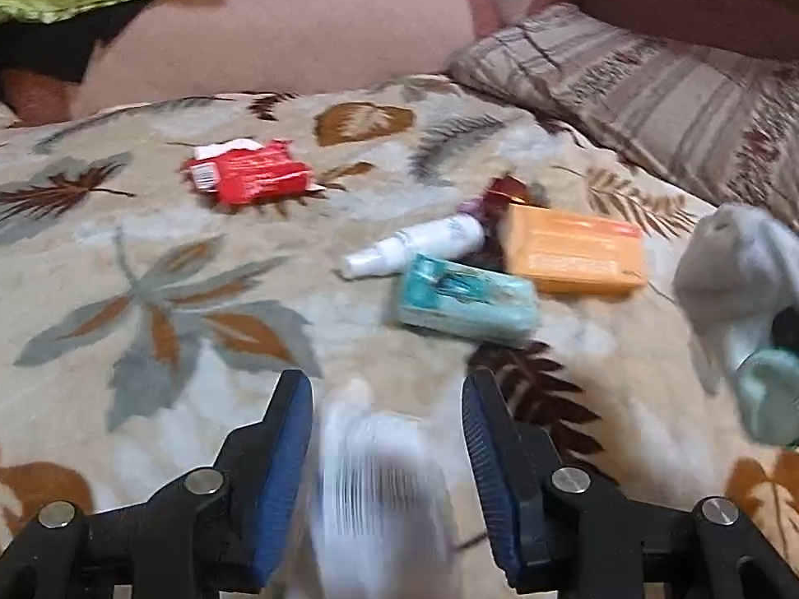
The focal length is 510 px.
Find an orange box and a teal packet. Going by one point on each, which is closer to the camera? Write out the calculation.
Orange box: at (579, 249), depth: about 31.4 cm
Teal packet: at (463, 298), depth: about 27.1 cm
Comparison: 27.1 < 31.4
Answer: teal packet
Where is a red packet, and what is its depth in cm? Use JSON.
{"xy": [250, 174], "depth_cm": 34.8}
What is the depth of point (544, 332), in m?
0.288
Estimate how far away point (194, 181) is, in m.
0.373
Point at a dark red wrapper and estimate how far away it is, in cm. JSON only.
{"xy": [501, 189], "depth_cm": 33.7}
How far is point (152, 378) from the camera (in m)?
0.212
